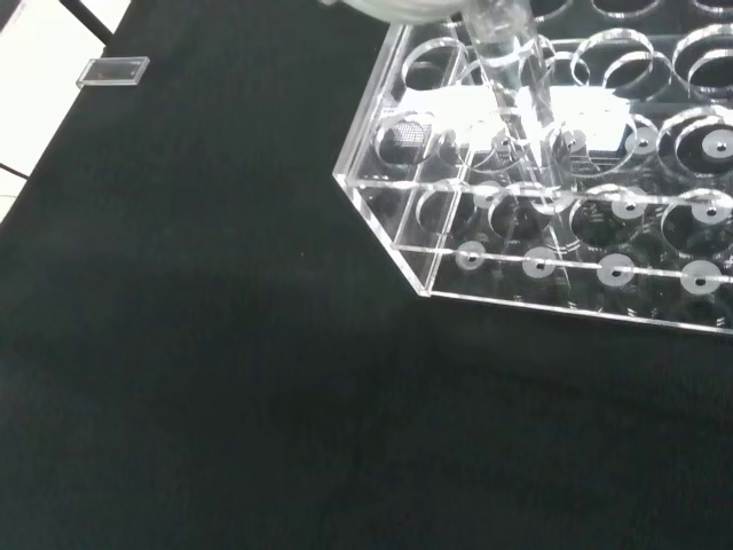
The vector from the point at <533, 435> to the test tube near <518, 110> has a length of 9.6 centimeters.
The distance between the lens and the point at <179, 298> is 29.1 centimeters.
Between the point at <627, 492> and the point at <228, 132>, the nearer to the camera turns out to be the point at <627, 492>.
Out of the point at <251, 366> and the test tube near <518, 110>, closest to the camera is the test tube near <518, 110>.
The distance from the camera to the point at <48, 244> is 33.9 centimeters.
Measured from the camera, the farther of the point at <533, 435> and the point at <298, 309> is the point at <298, 309>.
